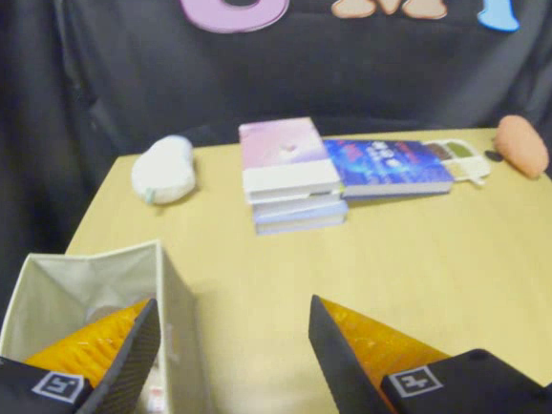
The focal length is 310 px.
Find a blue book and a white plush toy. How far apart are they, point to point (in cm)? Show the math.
Blue book: at (388, 167), depth: about 56.0 cm
White plush toy: at (162, 170), depth: about 59.5 cm
Offset across the image: about 43.8 cm
Depth offset = 59.5 - 56.0 = 3.5 cm
Distance = sqrt(offset across the image^2 + depth offset^2) = sqrt(43.8^2 + 3.5^2) = 43.9 cm
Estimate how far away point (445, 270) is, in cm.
41.5
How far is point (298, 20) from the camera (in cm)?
65.6
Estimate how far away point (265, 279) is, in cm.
45.8
